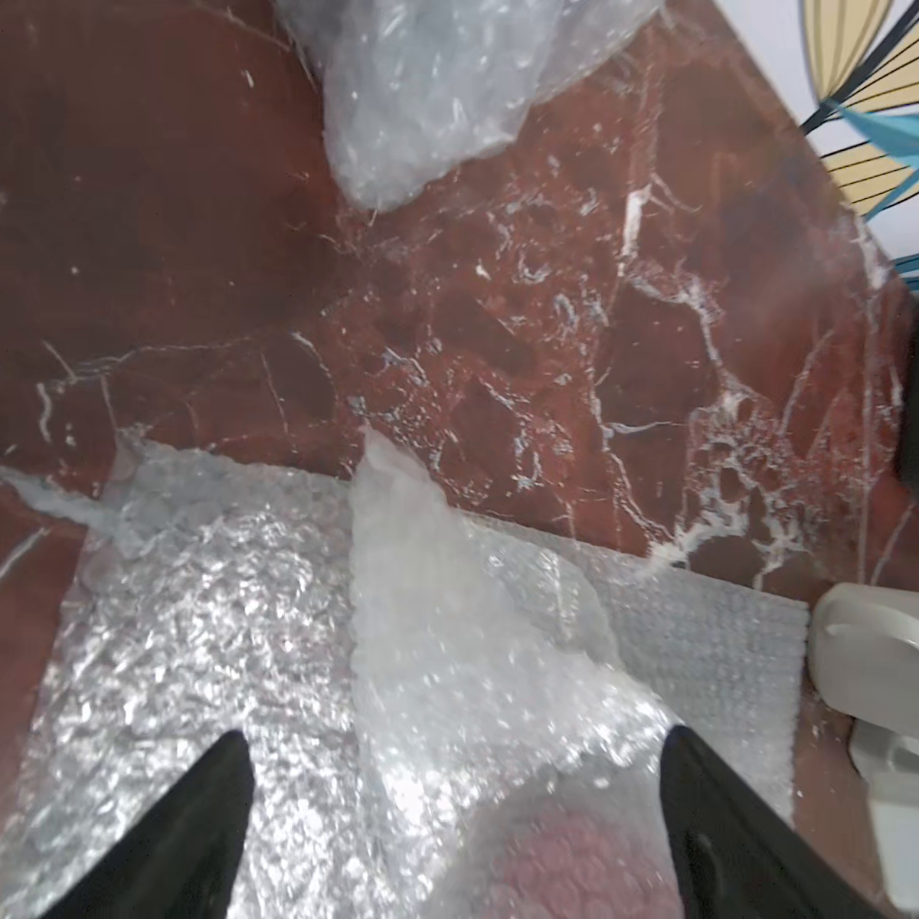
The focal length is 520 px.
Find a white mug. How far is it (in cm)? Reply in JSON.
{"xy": [908, 655], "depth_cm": 30.3}
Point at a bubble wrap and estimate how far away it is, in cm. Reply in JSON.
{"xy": [204, 642], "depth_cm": 15.8}
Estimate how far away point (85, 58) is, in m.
0.145
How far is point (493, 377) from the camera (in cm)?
21.8
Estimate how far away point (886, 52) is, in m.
0.324
